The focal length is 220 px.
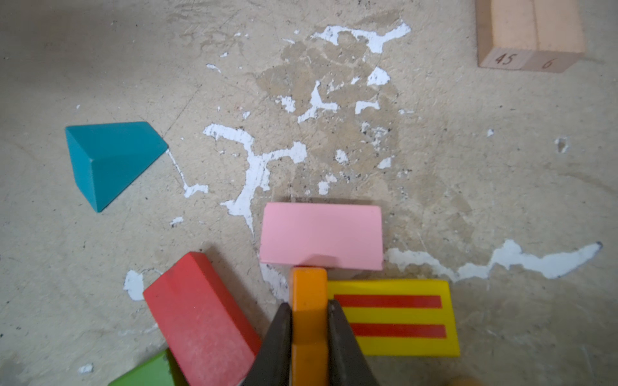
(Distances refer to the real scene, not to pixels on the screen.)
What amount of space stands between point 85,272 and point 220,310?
0.308ft

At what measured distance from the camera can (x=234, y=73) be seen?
158 mm

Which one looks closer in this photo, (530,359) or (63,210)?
(530,359)

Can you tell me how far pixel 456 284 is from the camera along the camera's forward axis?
0.363ft

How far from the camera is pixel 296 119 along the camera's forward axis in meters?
0.144

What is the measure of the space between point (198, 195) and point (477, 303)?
0.533 feet

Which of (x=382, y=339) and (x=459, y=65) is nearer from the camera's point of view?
(x=382, y=339)

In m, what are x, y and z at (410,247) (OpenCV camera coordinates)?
(0.055, 0.028, 0.117)

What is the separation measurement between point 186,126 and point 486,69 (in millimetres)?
203

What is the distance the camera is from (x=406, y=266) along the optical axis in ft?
0.377

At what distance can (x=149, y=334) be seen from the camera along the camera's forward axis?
116 mm

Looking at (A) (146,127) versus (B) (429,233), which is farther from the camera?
(A) (146,127)

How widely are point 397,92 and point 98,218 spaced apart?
0.206 metres

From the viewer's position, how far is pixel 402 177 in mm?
127

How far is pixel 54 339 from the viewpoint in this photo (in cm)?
12.0

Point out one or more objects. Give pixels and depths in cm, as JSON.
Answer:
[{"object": "orange block", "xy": [308, 290], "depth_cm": 8.5}, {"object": "pink block", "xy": [321, 234], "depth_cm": 10.4}]

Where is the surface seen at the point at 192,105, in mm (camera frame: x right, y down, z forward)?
(-81, -57, 153)

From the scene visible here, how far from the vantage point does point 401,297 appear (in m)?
0.097
